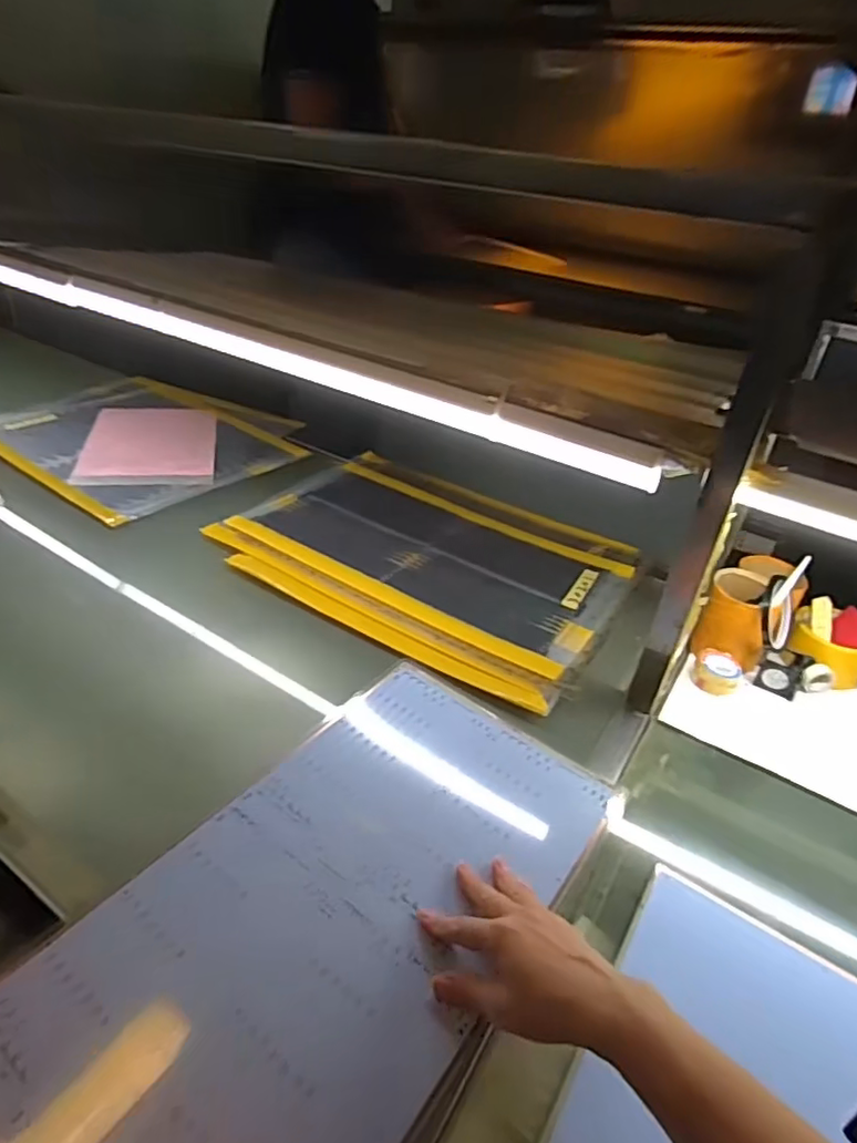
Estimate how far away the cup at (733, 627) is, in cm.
79.7
